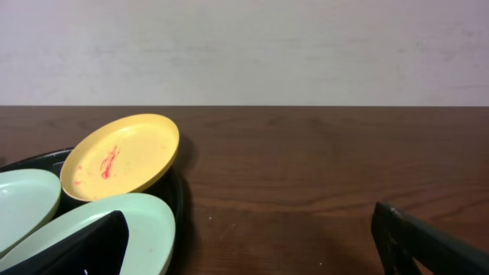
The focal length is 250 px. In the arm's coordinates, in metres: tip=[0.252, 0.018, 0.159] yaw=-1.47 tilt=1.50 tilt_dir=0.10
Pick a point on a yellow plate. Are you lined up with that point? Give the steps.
Yellow plate: pixel (122, 153)
Spot straight below the gripper: below the picture
Gap right in the picture: about -0.203 m
Gap up in the picture: about 0.275 m
Picture right, in the arm's axes = (cos(yaw), sin(yaw)) = (cos(-1.47), sin(-1.47)) = (0.101, -0.995)
Picture up, in the arm's axes = (-sin(yaw), cos(yaw)) = (0.995, 0.101)
Move = gap right * picture right + gap up * picture up = -0.203 * (0.101, -0.995) + 0.275 * (0.995, 0.101) = (0.253, 0.230) m
New position = tip + move = (0.252, 0.018) + (0.253, 0.230) = (0.505, 0.248) m
Length of the move = sqrt(0.253^2 + 0.230^2) = 0.342 m
Lined up (within 0.02 m)? 0.342 >= 0.02, so no
